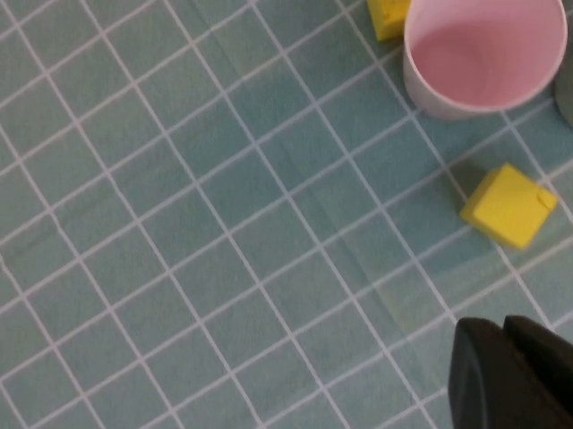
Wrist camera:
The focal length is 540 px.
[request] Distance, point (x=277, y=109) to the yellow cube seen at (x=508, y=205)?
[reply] approximately 162 mm
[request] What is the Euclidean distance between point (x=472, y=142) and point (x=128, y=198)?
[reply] approximately 237 mm
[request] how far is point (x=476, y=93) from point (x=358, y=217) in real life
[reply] approximately 110 mm
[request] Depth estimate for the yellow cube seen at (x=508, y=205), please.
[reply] approximately 319 mm
